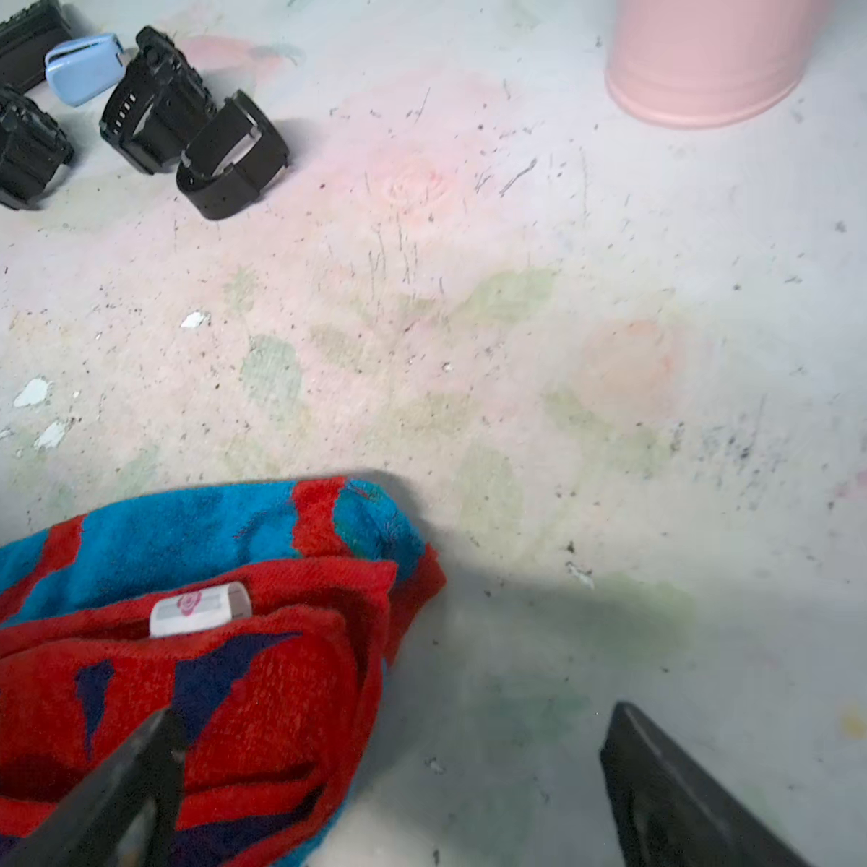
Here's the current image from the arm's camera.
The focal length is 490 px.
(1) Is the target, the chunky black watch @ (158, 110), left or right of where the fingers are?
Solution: Left
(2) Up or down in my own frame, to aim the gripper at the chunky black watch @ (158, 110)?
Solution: Up
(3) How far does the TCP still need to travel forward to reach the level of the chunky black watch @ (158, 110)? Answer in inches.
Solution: Roughly 11.5 inches
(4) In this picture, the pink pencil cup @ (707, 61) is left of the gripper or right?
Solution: Right
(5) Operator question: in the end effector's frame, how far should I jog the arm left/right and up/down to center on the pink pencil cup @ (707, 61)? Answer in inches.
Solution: Right: 5.7 inches, then up: 5.4 inches
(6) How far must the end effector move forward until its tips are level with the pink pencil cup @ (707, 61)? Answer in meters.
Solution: Roughly 0.208 meters
